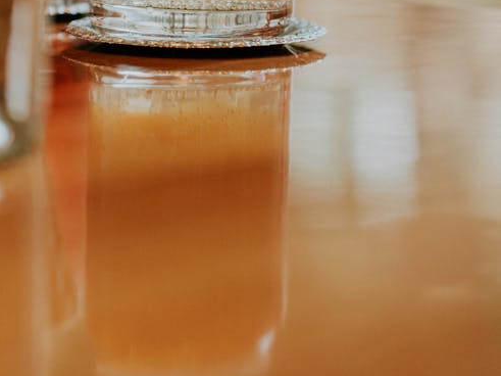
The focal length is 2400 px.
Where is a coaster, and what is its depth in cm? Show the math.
Pixel: (200, 44)
Edge pixels: (65, 31), (327, 31)
Apparent size = 327 - 65 = 262 px
Real size ≈ 9.7 cm
Depth = focal length · real size / apparent size = 2400 · 9.7 / 262 = 88.9 cm
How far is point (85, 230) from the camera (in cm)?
66.2
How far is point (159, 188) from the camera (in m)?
0.701
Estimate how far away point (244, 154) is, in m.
0.740
